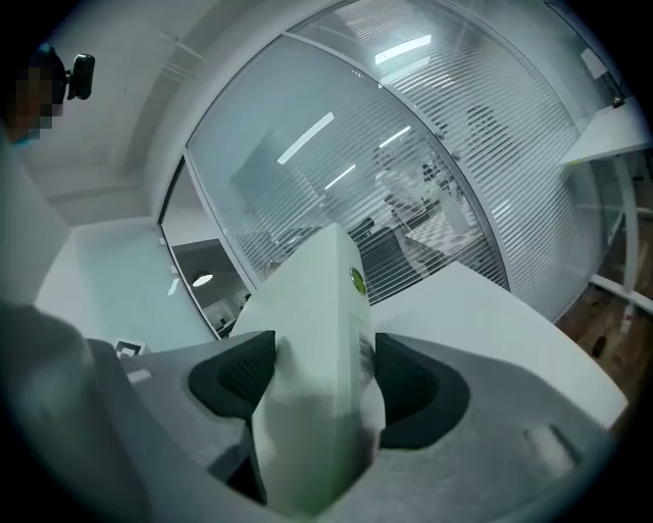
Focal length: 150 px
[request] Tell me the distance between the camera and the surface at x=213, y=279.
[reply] From the viewpoint of this photo, the surface at x=213, y=279 is 2.927 meters away.
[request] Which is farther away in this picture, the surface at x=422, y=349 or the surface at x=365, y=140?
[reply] Comparing the surface at x=365, y=140 and the surface at x=422, y=349, the more distant object is the surface at x=365, y=140.
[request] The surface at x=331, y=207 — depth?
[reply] The surface at x=331, y=207 sits 0.574 meters from the camera.
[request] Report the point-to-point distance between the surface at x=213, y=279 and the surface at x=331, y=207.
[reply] The direct distance between the surface at x=213, y=279 and the surface at x=331, y=207 works out to 3.473 meters.
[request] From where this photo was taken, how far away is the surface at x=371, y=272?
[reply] The distance between the camera and the surface at x=371, y=272 comes out to 0.580 meters.
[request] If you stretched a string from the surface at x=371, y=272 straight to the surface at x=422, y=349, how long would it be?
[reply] The segment joining the surface at x=371, y=272 and the surface at x=422, y=349 has a length of 0.546 meters.
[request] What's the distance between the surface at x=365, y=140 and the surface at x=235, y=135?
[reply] The straight-line distance between the surface at x=365, y=140 and the surface at x=235, y=135 is 0.683 meters.
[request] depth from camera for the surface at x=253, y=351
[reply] Along the camera's viewing axis, the surface at x=253, y=351 is 0.064 meters out.
